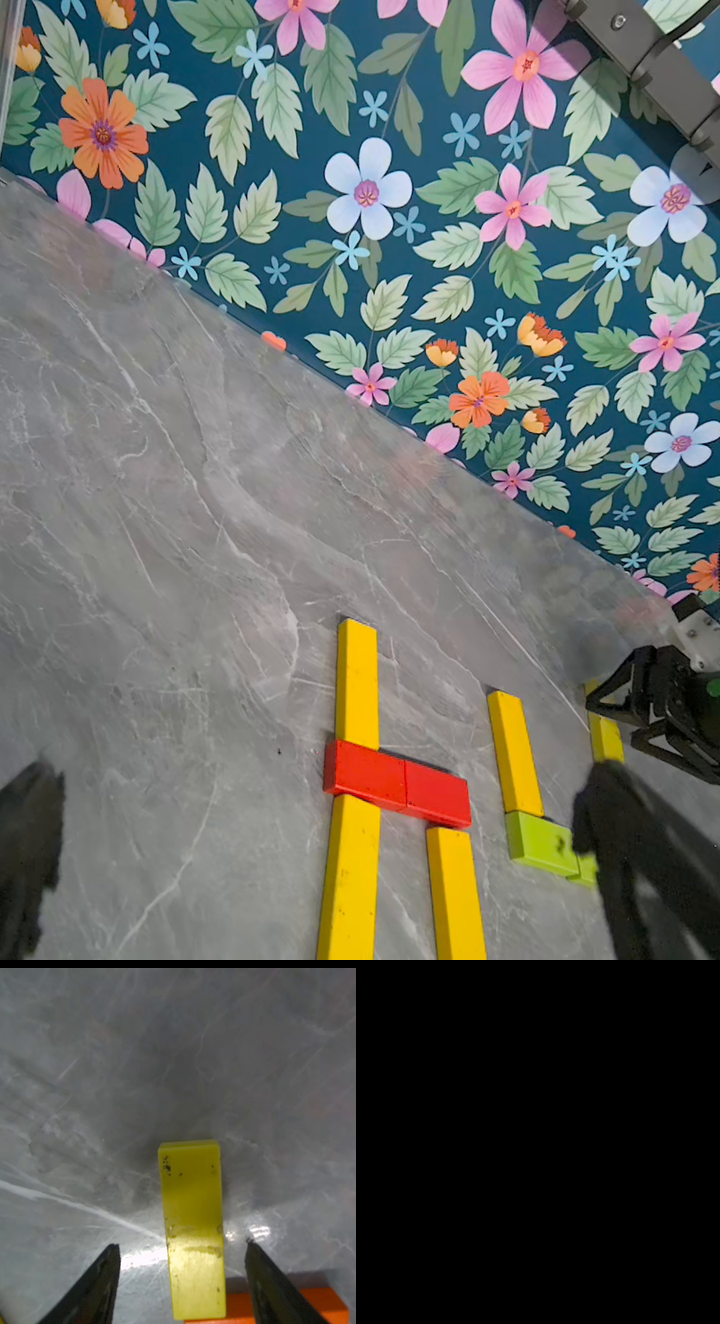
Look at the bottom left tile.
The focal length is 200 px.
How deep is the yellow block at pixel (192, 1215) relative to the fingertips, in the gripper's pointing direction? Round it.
1cm
